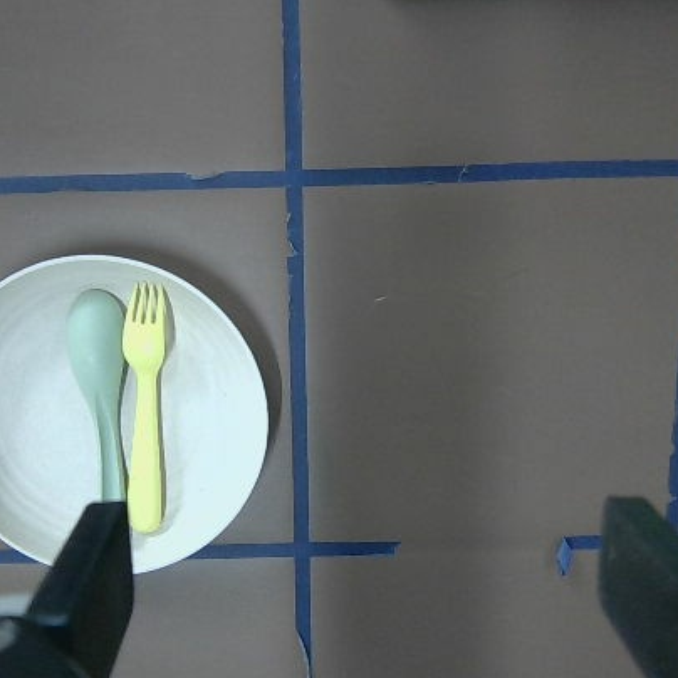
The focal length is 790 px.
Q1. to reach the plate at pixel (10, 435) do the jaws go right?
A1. no

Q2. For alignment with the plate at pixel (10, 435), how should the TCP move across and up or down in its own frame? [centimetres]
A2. Go 20.4 cm to the left and 9.5 cm down.

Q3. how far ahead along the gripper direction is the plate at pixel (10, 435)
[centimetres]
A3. About 31.4 cm, forward only.

